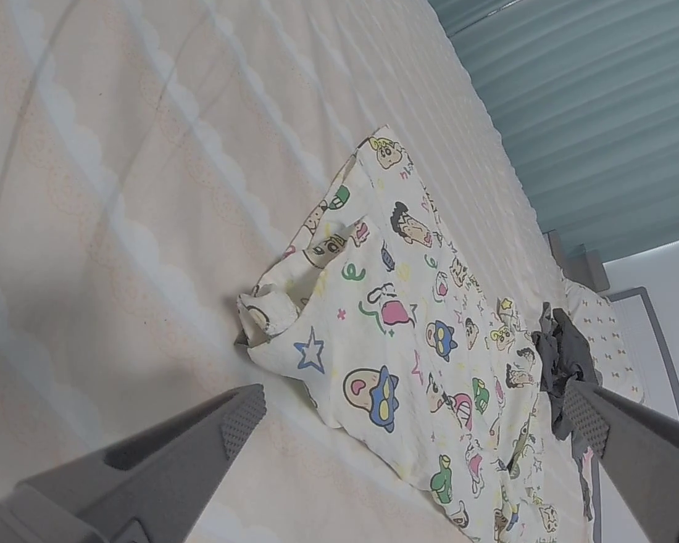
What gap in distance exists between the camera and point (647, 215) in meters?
1.279

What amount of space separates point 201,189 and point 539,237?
1.411 meters

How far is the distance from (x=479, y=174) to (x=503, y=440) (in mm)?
577

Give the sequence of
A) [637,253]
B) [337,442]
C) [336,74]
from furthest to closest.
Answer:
[637,253] > [336,74] > [337,442]

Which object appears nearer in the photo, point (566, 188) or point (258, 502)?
point (258, 502)

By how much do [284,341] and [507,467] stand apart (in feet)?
1.304

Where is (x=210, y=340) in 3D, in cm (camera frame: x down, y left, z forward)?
(3.7, 6.9, 17.1)

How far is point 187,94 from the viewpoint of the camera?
7.48 inches

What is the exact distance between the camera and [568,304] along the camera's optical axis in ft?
4.190

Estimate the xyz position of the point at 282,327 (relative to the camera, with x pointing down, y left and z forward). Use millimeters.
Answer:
(28, 29, 163)

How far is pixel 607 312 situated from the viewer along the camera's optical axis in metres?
1.311

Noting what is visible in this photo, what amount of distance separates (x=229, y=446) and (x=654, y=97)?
1836 millimetres

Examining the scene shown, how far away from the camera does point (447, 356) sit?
35.2 centimetres

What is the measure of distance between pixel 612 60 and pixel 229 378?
1704 mm

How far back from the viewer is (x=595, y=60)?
91.1 centimetres

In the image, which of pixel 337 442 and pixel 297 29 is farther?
pixel 297 29

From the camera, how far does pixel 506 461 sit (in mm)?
368

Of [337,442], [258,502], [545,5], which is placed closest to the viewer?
[258,502]

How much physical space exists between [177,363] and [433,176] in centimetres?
42.4

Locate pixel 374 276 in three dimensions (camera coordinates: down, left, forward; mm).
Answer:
(4, -25, 230)

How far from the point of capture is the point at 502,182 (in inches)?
34.44

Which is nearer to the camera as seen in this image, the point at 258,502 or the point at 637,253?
the point at 258,502

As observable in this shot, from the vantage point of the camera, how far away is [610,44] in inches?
32.76
